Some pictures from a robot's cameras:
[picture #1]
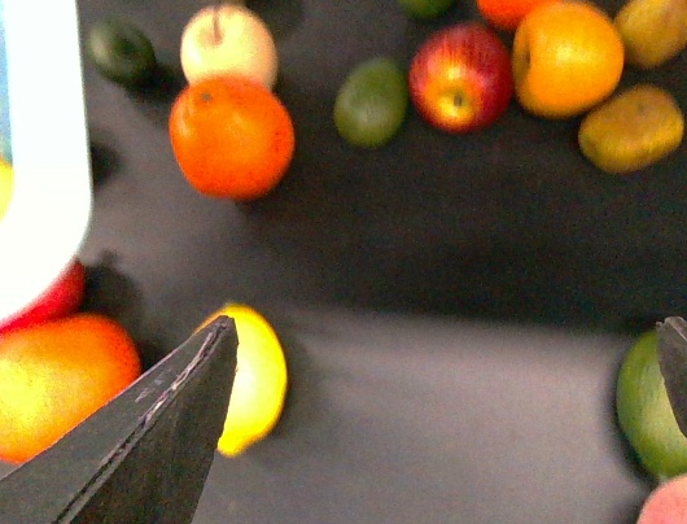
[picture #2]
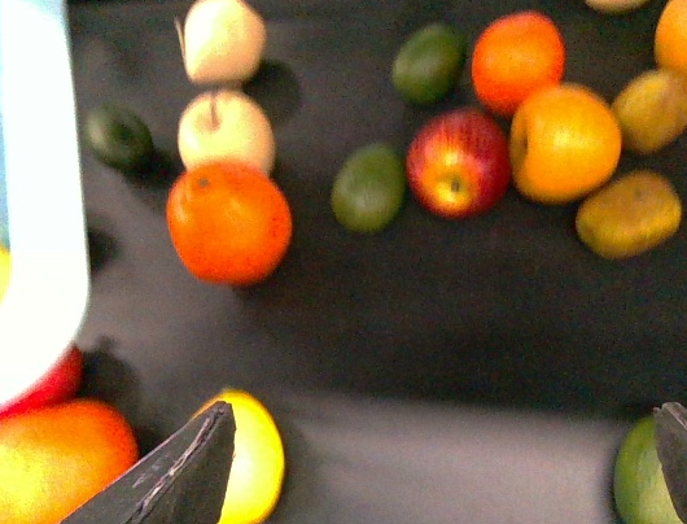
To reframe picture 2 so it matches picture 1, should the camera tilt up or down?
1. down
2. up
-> 1. down
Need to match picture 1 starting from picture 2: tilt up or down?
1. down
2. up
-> 1. down
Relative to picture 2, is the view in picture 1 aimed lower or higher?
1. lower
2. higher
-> 1. lower
